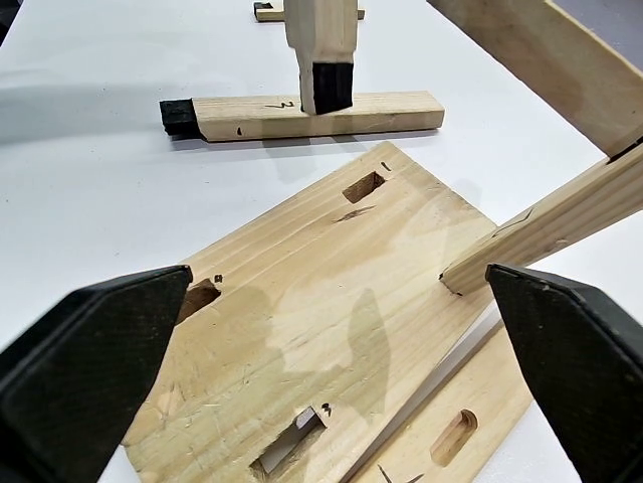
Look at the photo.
Point (136, 122) is at a depth of 27.5 centimetres.
Seen from the camera, point (146, 235) lies at a depth of 21.8 centimetres.
When point (149, 285) and point (326, 78) are compared by camera distance, the farther is point (326, 78).
Relative to the camera, point (116, 217) sits at a depth of 22.3 centimetres.
The camera is separated from point (168, 446) by 12.9 centimetres.
